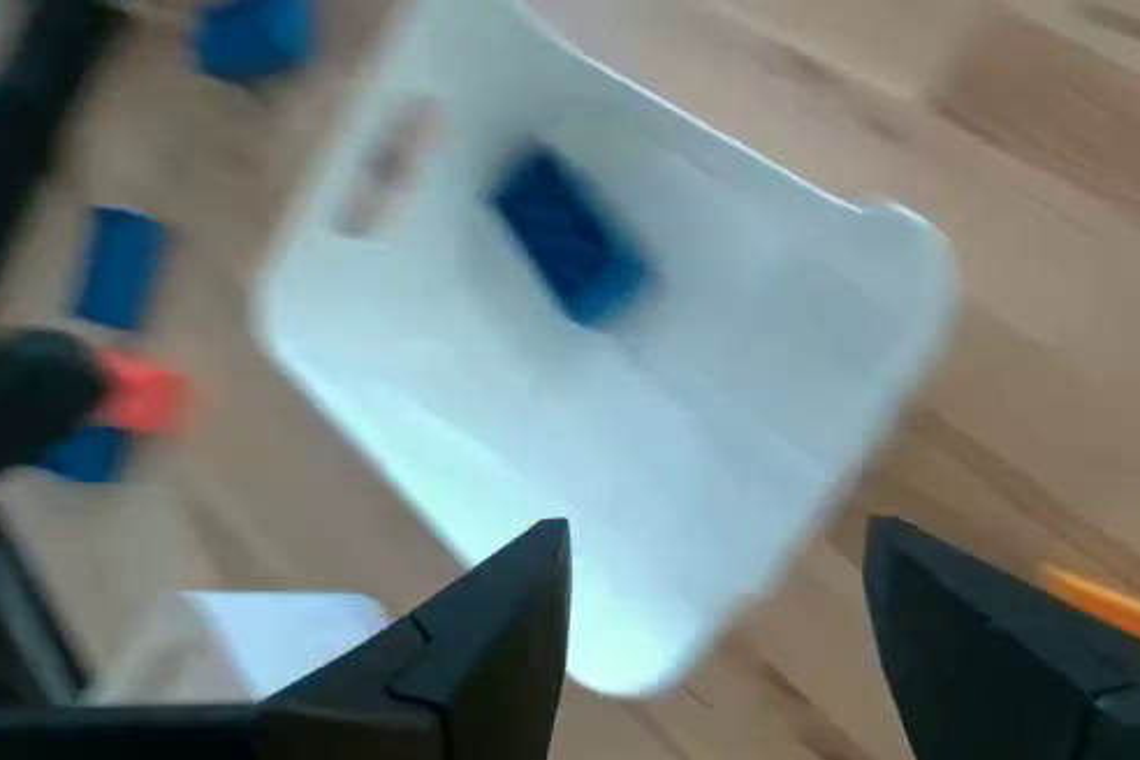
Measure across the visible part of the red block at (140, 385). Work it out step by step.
Real size ≈ 3.9 cm
Opposite edges: (128, 430), (147, 359)
Size in the image = √((147 - 128)² + (430 - 359)²) = 73 px
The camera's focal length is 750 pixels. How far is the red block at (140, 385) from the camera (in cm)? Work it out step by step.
Depth = focal length · real size / size in the image = 750 · 3.9 / 73 = 40.1 cm
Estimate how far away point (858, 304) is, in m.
0.245
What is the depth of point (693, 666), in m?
0.259
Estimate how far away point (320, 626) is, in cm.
28.7
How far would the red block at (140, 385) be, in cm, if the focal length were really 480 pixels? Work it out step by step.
Depth = focal length · real size / size in the image = 480 · 3.9 / 73 = 25.6 cm
